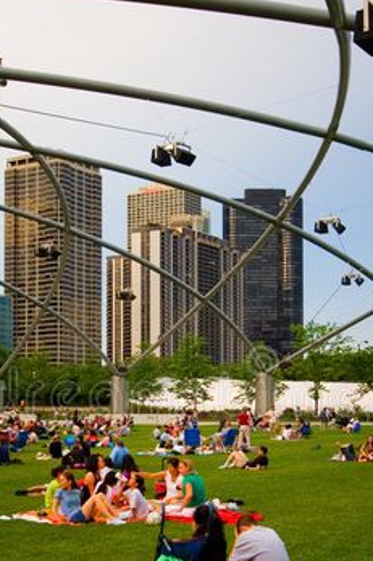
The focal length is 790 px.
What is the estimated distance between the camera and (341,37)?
2049 cm

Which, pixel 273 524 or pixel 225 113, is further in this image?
pixel 225 113

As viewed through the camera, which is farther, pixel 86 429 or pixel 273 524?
pixel 86 429

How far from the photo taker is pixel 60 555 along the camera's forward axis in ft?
34.6

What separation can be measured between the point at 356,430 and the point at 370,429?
10566mm

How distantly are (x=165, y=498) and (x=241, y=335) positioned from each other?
38725mm

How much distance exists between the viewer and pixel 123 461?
682 inches

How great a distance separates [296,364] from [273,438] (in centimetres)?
3755

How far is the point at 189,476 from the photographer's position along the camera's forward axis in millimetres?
14139

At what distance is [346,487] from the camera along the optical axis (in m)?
18.7

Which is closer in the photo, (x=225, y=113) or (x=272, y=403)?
(x=225, y=113)

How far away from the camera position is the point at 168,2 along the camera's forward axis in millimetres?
13368

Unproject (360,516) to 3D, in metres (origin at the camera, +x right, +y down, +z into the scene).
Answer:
(3.13, 4.22, 13.82)

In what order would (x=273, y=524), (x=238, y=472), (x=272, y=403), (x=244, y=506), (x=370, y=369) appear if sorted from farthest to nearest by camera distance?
(x=370, y=369), (x=272, y=403), (x=238, y=472), (x=244, y=506), (x=273, y=524)

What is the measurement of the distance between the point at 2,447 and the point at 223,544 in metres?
19.2

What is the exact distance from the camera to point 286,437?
135 feet

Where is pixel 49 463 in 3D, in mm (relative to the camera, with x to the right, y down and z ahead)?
(-4582, 6095, 25904)

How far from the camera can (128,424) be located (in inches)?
1865

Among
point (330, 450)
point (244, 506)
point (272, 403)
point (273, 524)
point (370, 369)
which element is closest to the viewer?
point (273, 524)

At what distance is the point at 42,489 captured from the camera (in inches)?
673

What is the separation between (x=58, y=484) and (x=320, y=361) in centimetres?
6587

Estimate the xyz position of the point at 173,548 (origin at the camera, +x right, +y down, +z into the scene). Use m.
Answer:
(-0.13, 2.64, 7.56)

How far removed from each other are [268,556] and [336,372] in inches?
2822
